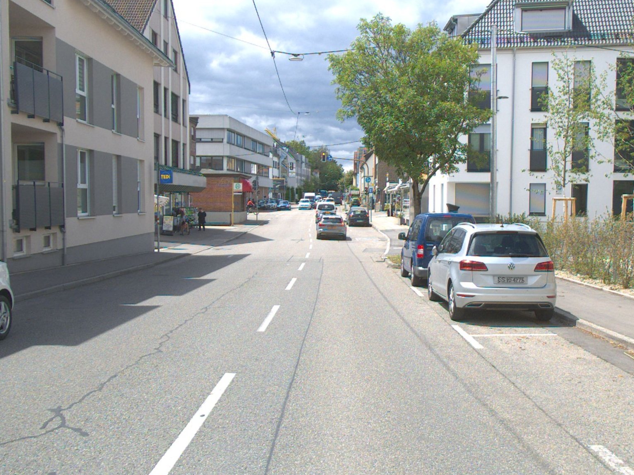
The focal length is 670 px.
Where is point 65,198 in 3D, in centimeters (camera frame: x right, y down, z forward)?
(-742, -109, 2030)

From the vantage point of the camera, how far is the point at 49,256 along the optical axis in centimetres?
1947

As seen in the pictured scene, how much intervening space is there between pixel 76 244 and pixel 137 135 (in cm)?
764

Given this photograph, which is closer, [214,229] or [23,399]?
[23,399]

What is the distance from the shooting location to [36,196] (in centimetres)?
1804

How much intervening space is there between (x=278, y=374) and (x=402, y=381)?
1302 millimetres

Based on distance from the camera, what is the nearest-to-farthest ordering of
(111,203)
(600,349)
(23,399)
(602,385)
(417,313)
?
(23,399)
(602,385)
(600,349)
(417,313)
(111,203)

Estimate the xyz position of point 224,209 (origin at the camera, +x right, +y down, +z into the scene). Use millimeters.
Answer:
(-8232, -2361, 60323)

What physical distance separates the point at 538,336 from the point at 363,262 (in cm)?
1553

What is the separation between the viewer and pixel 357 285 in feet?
54.5

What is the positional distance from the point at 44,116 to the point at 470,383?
51.3 feet

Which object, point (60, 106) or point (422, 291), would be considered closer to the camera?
point (422, 291)

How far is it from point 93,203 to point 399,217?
37.4m

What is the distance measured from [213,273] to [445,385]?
1389 cm

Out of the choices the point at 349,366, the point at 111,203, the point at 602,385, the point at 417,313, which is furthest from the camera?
the point at 111,203

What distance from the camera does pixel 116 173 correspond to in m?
25.8

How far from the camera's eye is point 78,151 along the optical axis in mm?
22019

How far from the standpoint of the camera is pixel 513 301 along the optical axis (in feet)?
34.8

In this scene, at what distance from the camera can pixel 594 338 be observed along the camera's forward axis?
30.5 ft

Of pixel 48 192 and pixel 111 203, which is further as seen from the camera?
pixel 111 203

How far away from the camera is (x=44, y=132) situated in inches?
776

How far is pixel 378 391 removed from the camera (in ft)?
21.4

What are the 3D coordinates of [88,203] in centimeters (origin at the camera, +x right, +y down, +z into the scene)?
(-764, -110, 2292)
